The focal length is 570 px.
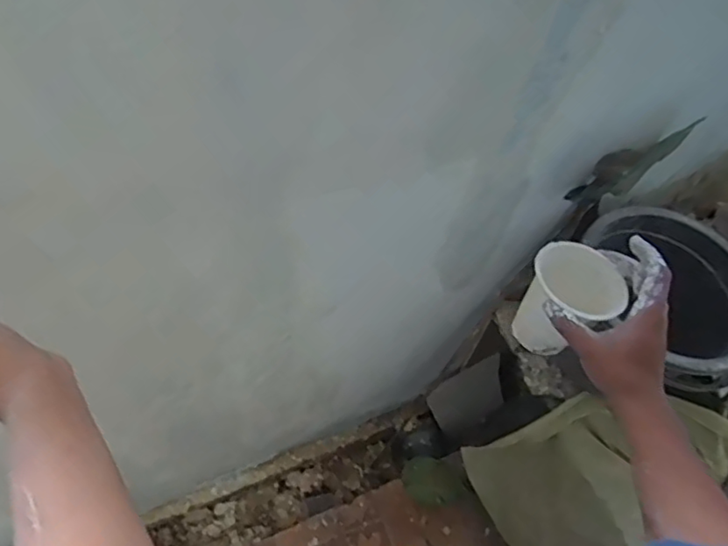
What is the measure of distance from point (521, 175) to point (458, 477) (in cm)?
96.3

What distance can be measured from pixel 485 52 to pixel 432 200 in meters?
0.258

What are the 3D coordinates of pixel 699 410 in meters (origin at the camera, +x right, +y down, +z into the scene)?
(0.583, 0.239, 1.014)

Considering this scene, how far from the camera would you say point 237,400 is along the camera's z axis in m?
1.087

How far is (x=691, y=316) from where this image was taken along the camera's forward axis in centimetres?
96.3

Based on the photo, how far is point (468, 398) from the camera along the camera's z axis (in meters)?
1.609

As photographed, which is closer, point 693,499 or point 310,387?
point 693,499

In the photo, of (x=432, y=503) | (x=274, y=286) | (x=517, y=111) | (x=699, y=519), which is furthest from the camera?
(x=432, y=503)

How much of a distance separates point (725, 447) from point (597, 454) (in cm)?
22.1

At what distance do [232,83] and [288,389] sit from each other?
0.766 meters

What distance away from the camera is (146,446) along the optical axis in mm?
1076

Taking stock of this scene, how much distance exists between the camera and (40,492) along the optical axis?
34.1 cm

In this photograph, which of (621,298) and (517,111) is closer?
(621,298)

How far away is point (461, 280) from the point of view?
3.467 feet

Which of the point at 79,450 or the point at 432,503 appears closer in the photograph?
the point at 79,450

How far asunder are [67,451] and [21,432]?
0.101 ft

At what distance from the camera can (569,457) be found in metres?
1.070

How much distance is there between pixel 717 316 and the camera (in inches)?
37.91

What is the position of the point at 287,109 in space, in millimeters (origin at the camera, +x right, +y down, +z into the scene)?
(-74, -157, 540)

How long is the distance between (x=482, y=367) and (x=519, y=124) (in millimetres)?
956

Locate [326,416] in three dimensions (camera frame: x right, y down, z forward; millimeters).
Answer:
(-92, 344, 1363)

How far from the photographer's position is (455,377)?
1.542 meters

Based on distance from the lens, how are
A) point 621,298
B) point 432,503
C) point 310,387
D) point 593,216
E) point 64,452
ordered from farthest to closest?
point 432,503
point 310,387
point 593,216
point 621,298
point 64,452
